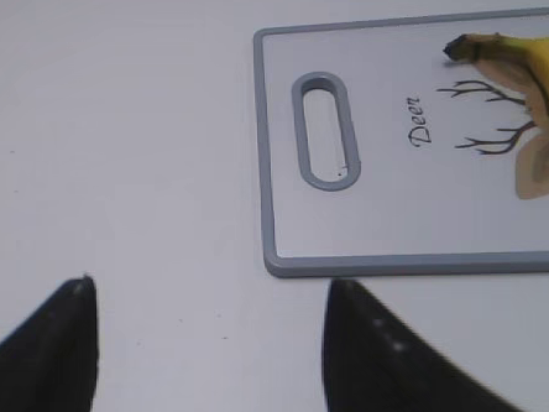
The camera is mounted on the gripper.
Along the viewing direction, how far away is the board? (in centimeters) Approximately 39.1 cm.
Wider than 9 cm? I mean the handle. no
